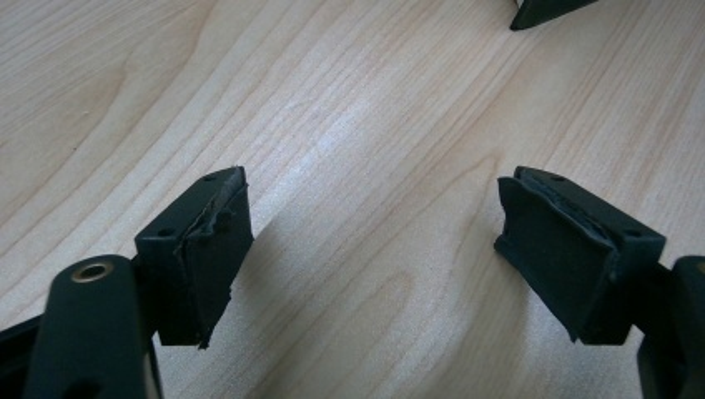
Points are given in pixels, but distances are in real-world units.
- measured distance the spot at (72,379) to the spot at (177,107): 10.3 cm
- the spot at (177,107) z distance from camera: 12.6 cm
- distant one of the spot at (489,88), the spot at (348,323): the spot at (489,88)
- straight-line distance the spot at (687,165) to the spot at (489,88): 6.5 cm
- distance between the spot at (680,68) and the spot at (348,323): 14.8 cm
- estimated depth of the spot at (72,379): 4.3 cm
